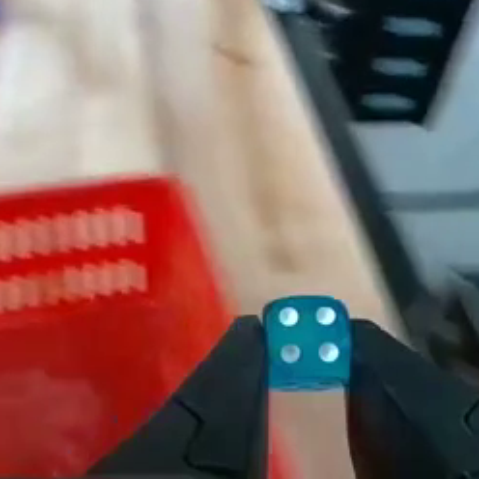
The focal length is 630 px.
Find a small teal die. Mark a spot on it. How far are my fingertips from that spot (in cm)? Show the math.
Where the fingertips would meet: at (303, 359), depth: about 11.0 cm
Small teal die: at (308, 335), depth: about 9.8 cm
Forward = object depth - fingertip depth = 9.8 - 11.0 = -1.2 cm
Right of the fingertips: about 0.0 cm
Down from the fingertips: about -0.6 cm
Total distance = sqrt(forward^2 + right^2 + down^2) = sqrt((-1.2)^2 + 0.0^2 + (-0.6)^2) = 1.3 cm
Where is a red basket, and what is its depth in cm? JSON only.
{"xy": [37, 315], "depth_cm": 25.1}
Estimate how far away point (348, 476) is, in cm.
22.5
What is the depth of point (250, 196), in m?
0.320
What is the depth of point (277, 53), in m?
0.422
